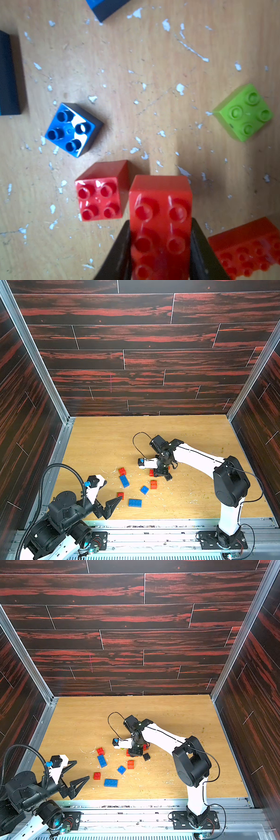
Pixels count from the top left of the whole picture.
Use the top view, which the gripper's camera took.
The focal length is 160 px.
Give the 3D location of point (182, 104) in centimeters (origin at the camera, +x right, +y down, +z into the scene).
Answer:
(3.8, -2.9, 13.5)

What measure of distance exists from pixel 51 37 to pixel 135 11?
7.2 cm

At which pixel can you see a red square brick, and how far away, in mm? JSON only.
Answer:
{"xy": [98, 201], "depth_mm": 118}

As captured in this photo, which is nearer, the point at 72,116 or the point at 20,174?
the point at 72,116

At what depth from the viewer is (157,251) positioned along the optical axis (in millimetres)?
76

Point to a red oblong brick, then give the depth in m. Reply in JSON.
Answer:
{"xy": [159, 194], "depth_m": 0.075}

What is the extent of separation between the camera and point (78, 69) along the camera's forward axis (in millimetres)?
140

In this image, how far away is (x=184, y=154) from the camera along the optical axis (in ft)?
0.470

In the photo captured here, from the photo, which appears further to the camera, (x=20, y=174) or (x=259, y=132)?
(x=20, y=174)

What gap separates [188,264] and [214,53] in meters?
0.139

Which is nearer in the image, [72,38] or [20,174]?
[72,38]

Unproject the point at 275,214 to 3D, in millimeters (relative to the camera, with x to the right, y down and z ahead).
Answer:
(135, 70, 144)

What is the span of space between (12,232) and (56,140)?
12.1 centimetres

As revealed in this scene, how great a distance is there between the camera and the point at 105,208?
0.380 feet

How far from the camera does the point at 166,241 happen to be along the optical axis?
7.6 cm

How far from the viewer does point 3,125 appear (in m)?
0.157

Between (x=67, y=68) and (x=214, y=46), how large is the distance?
0.413 feet

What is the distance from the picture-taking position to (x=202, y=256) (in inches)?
2.47

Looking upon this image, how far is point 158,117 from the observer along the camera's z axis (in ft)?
0.458
